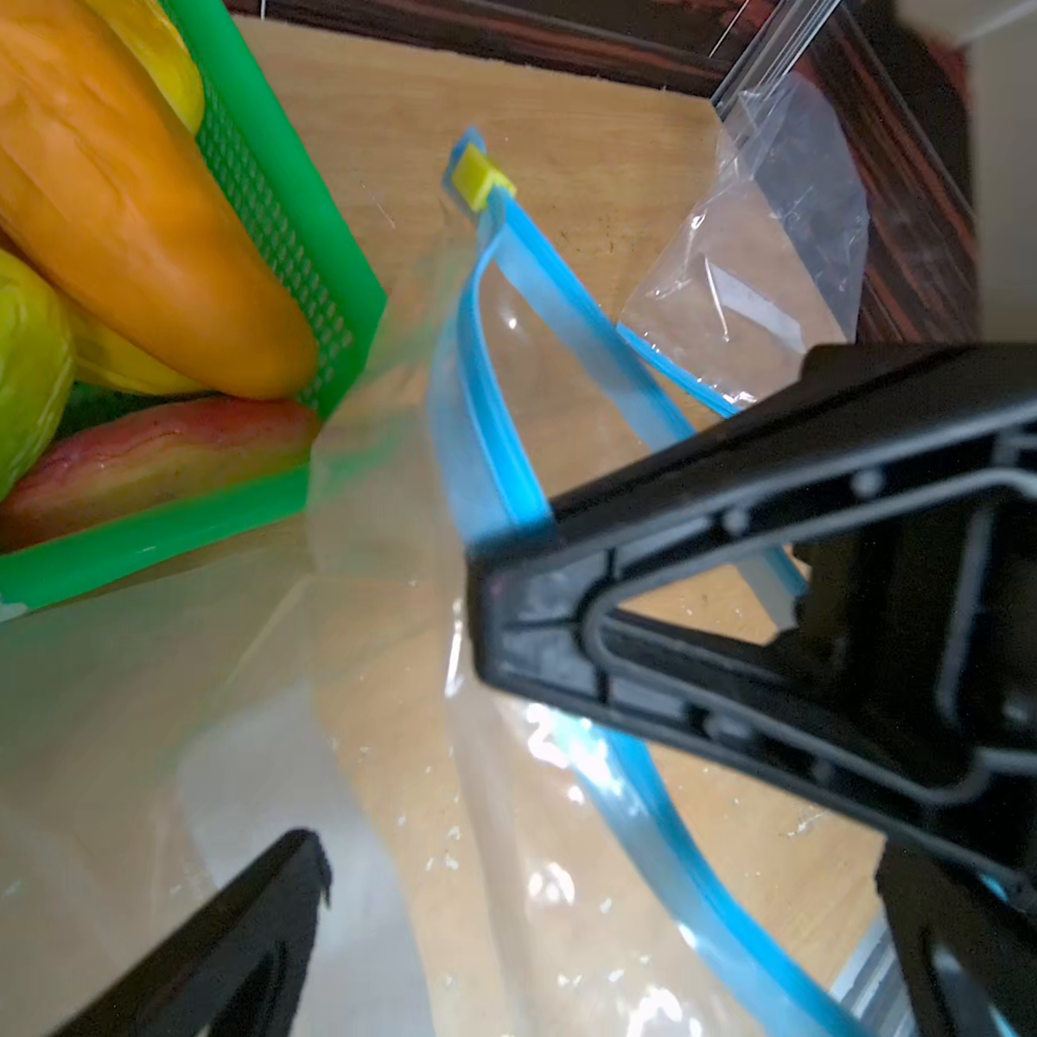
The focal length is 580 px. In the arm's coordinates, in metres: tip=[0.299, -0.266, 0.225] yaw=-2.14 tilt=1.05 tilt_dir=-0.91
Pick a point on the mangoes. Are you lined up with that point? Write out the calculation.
Mangoes: at (81, 197)
Where the gripper would land if it went straight down: (354, 855)
Error right in the picture ~ -0.136 m
Error up in the picture ~ 0.173 m
Picture right, in the arm's axes = (cos(yaw), sin(yaw)) = (cos(-2.14), sin(-2.14)) = (-0.539, -0.842)
Picture up, in the arm's axes = (-sin(yaw), cos(yaw)) = (0.842, -0.539)
Move = error right * picture right + error up * picture up = -0.136 * (-0.539, -0.842) + 0.173 * (0.842, -0.539) = (0.219, 0.021) m
Goal = tip + move = (0.299, -0.266) + (0.219, 0.021) = (0.518, -0.245) m
Distance to move = sqrt(0.219**2 + 0.021**2) = 0.220 m
Lined up (within 0.02 m)? 0.220 >= 0.02, so no
